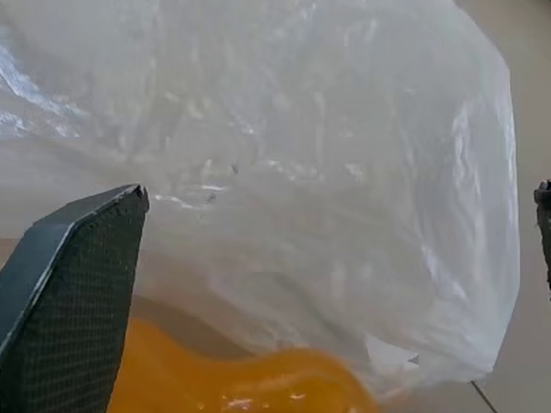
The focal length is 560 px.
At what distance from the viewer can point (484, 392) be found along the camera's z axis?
134 millimetres

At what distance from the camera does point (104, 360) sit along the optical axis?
8.3cm

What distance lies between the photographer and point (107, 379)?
85mm

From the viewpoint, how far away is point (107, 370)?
0.085 metres

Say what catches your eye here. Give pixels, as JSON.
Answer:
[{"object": "bag", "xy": [196, 61]}]
